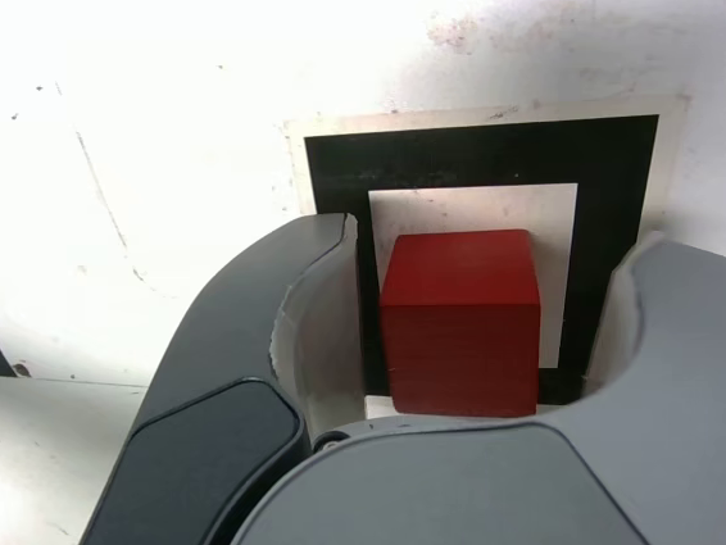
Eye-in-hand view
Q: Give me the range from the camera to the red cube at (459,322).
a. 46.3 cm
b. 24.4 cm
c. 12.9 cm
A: c.
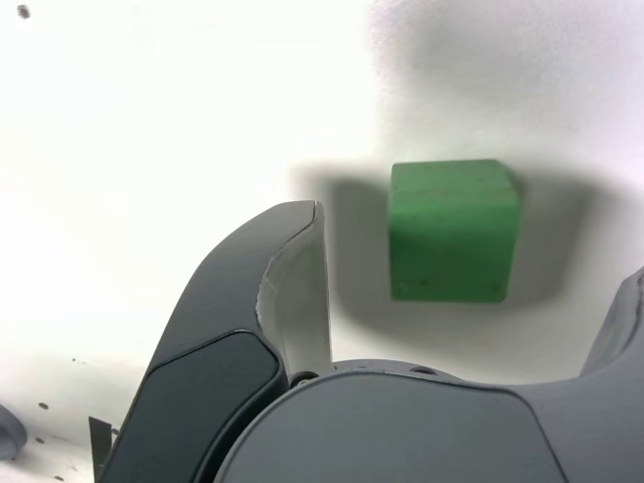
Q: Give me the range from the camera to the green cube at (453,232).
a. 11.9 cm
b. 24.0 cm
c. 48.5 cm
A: a.
